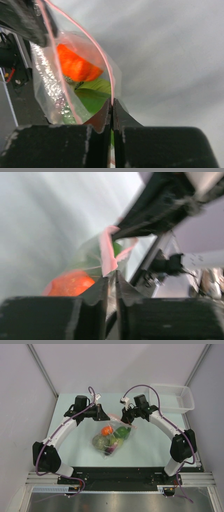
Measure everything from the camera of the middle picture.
[request] which one is more distant point x=47, y=182 or point x=0, y=222
Tell me briefly.
[reply] Looking at point x=47, y=182 and point x=0, y=222, the one further back is point x=47, y=182.
[request] which one is more distant point x=155, y=217 or point x=18, y=325
Tell me briefly.
[reply] Looking at point x=155, y=217 and point x=18, y=325, the one further back is point x=155, y=217.
[request] which one is more distant point x=2, y=218 or the pink strip @ x=107, y=254
Tell me briefly.
[reply] Looking at point x=2, y=218 and the pink strip @ x=107, y=254, the one further back is point x=2, y=218.
[request] depth from camera for point x=156, y=282
Roughly is fine. Tell me briefly.
[reply] The distance from the camera to point x=156, y=282 is 63 cm.
[request] What distance separates the pink strip @ x=107, y=254 from point x=2, y=218? Roughly is fine. Tell me briefly.
[reply] The distance separating the pink strip @ x=107, y=254 and point x=2, y=218 is roughly 25 cm.
[request] What's the distance from my viewpoint to point x=158, y=296? Roughly is fine. Tell me briefly.
[reply] The depth of point x=158, y=296 is 65 cm.
[request] need distance point x=0, y=222 to point x=158, y=296
Roughly is fine. Tell me briefly.
[reply] Measured point to point, point x=0, y=222 and point x=158, y=296 are 63 cm apart.
